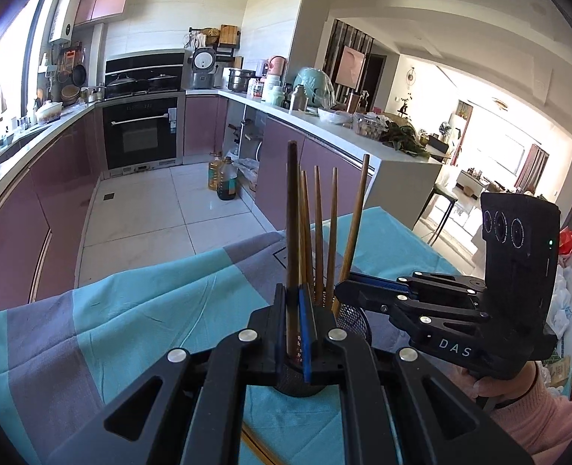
**Question:** Which one's further back, pixel (246, 160) or pixel (307, 356)?
**Answer:** pixel (246, 160)

**Question:** Give the depth of pixel (469, 346) relative to the camera. Answer in cm. Number only.
**Answer:** 9.1

**Question:** What's the camera's distance to pixel (300, 56), in cm? Number only.
**Answer:** 138.7

**Question:** Is the distance from the camera to pixel (277, 259) smaller than the distance from the camera to pixel (293, 129)?
**Answer:** yes

**Question:** Determine whether pixel (338, 163) is positioned at a distance of less than 100 cm from the camera.
**Answer:** yes

